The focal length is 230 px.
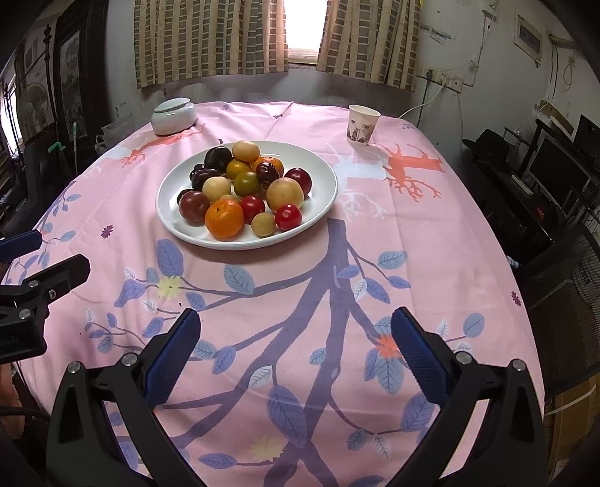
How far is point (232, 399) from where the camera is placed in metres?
0.151

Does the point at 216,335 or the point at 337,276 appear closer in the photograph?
the point at 216,335

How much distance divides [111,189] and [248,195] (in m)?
0.304

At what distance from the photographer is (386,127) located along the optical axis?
1.864 feet

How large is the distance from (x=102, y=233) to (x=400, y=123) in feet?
2.661

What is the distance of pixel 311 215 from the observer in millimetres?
286

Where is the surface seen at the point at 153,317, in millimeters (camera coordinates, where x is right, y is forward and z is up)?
(-144, 190, -73)

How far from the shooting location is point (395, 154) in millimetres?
441

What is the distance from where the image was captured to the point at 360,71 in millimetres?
769

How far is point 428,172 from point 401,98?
850 millimetres

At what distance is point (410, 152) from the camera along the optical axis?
453 mm

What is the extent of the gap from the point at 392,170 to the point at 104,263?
49.3 centimetres

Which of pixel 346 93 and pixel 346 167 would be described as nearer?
pixel 346 167

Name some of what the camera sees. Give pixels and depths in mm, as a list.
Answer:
- orange mandarin [224,218]: 238 mm
- pale lidded ceramic jar [173,116]: 481 mm
- paper cup [362,124]: 431 mm
- white plate [323,195]: 307 mm

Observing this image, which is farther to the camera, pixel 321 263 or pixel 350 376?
pixel 321 263

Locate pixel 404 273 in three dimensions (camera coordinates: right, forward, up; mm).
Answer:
(124, 244, -32)

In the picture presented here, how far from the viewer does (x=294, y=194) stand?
0.886 ft

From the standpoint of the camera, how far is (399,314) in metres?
0.102
